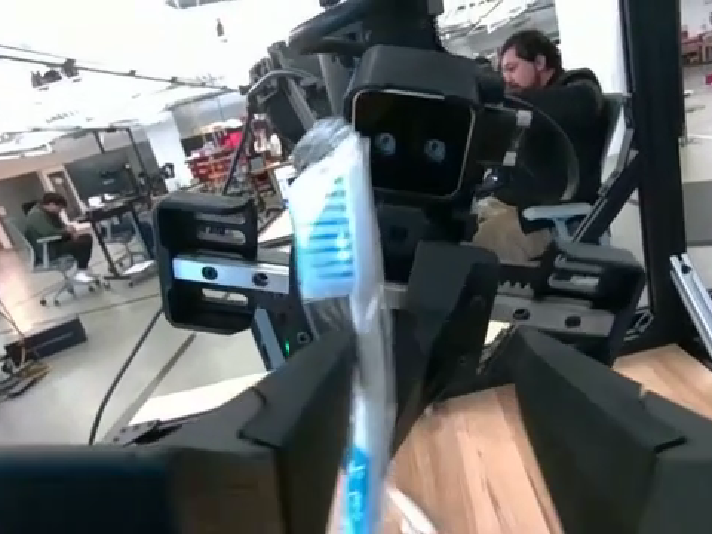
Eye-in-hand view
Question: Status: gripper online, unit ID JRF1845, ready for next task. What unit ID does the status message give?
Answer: The unit ID is JRF1845.

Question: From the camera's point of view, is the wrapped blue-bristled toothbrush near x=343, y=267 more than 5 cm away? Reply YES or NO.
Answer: YES

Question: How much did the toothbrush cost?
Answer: The photo doesn't show what the toothbrush cost, so I can't tell.

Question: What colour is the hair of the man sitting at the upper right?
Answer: Dark brown or black

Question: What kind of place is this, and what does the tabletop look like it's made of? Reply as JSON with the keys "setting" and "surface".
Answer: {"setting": "indoor robotics workspace", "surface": "light wood"}

